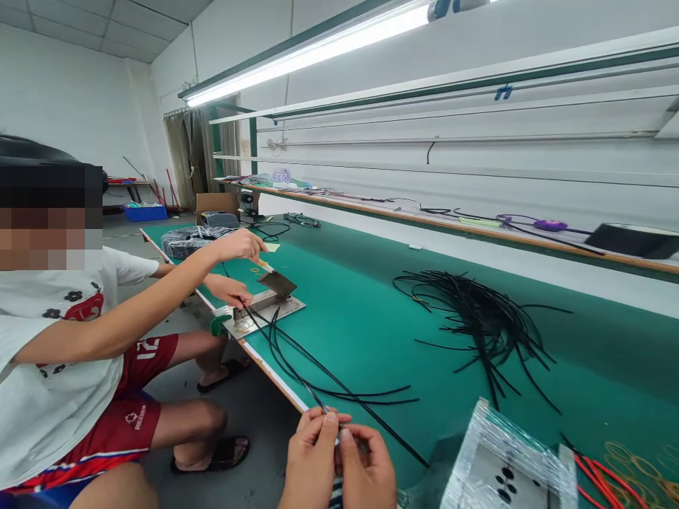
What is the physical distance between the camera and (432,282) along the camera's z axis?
1035mm

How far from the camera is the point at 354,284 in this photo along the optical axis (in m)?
0.918

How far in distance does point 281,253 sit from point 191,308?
3.946ft

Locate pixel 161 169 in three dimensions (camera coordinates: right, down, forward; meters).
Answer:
(-3.591, -2.294, 3.904)

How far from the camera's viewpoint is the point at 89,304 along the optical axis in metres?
0.458

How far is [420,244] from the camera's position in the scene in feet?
5.190

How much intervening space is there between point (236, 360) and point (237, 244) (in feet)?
3.730

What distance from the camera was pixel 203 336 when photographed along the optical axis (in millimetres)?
839

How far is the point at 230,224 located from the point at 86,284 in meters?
0.973

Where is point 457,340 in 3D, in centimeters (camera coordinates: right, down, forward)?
(32.6, 32.3, 69.3)

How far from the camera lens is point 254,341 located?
22.18 inches

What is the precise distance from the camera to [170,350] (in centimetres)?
73.1

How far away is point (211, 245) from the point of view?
406mm

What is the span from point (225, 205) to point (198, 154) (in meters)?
2.786

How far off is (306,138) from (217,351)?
196.0 cm

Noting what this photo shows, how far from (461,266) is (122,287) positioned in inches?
58.38

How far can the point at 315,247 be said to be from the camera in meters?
1.273

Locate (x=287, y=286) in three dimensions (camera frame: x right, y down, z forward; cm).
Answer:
(-16.4, 13.4, 68.1)
